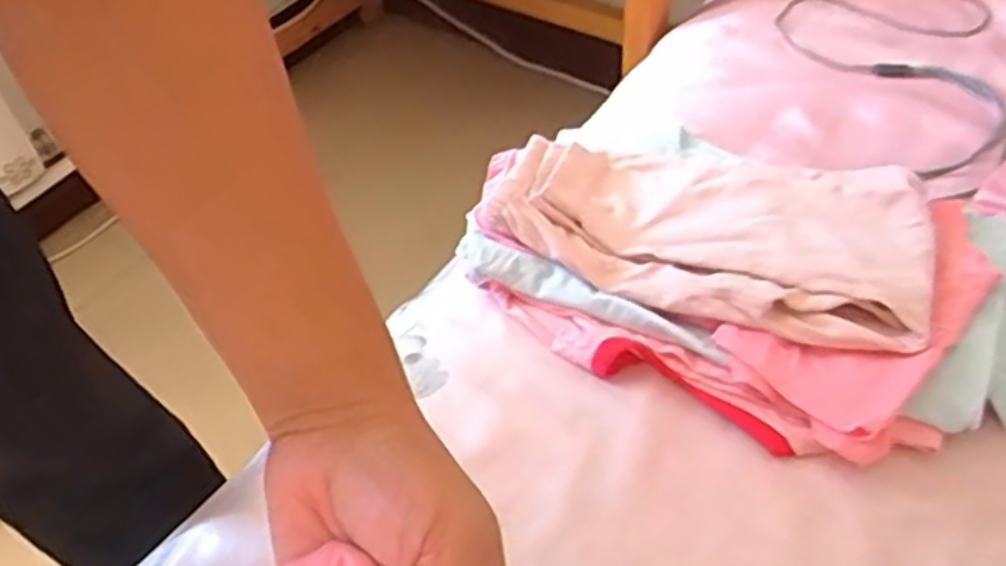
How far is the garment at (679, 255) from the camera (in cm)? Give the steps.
Opposite edges: (477, 217), (934, 264)
True span ≈ 35.6 cm
Span in the image = √((934 - 477)² + (264 - 217)²) = 459 px
Focal length ≈ 860 px
Depth = focal length · true span / span in the image = 860 · 35.6 / 459 = 66.7 cm
